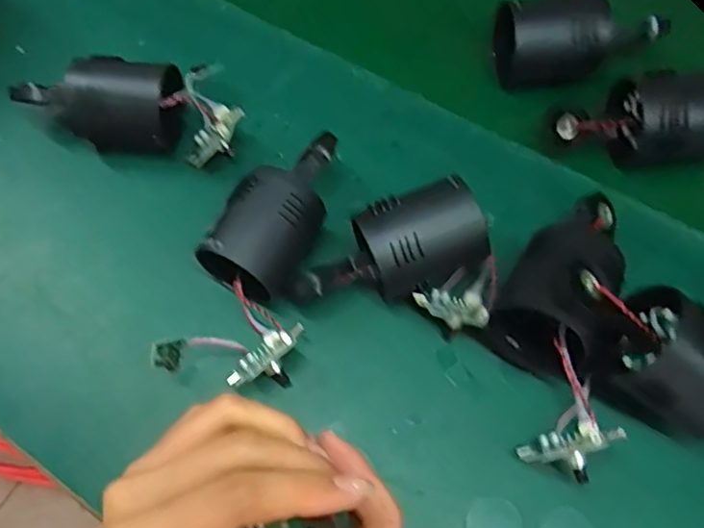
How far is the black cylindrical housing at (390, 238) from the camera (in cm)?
36.1
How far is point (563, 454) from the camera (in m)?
0.311
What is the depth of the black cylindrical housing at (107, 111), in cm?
41.8
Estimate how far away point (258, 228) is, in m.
0.354
